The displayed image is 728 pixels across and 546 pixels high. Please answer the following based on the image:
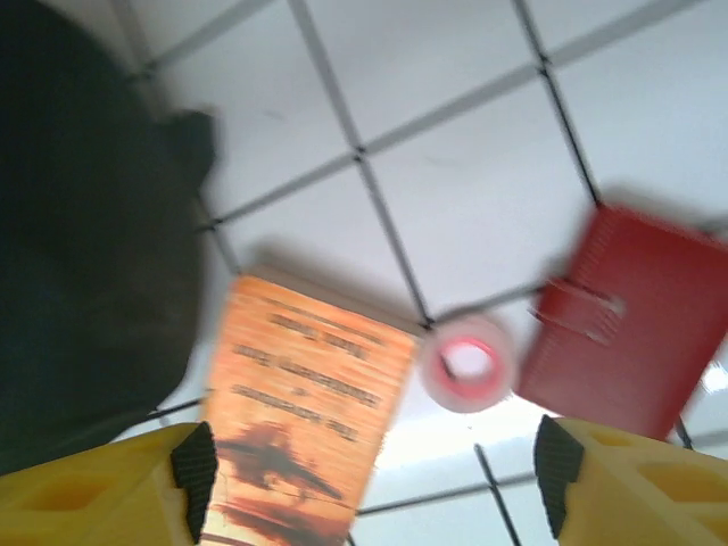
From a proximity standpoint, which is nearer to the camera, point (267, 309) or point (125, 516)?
point (125, 516)

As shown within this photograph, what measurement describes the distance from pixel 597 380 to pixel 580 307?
36 mm

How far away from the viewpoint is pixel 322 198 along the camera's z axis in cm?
25.3

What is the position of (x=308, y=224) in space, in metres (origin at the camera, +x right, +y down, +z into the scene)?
(-0.031, -0.030, 0.257)

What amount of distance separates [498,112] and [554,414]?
0.525 feet

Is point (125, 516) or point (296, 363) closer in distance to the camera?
point (125, 516)

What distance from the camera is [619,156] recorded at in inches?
8.26

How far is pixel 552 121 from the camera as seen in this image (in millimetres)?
215

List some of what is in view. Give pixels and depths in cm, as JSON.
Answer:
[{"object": "pink core", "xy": [466, 362], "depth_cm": 24.4}, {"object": "orange book", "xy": [302, 414], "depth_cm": 25.6}, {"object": "bag", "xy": [80, 250], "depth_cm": 19.4}, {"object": "dark-red wallet", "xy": [630, 319], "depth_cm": 20.5}]

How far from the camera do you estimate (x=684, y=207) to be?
206 mm

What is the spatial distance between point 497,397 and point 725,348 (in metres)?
0.108

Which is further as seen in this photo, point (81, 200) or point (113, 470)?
point (81, 200)

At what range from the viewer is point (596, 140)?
211 mm

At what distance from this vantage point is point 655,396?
0.679 ft

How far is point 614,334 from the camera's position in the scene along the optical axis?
20.8 centimetres

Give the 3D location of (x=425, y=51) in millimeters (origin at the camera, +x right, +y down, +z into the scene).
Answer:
(31, -114, 225)

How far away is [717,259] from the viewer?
19.4cm

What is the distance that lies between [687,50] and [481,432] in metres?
0.209
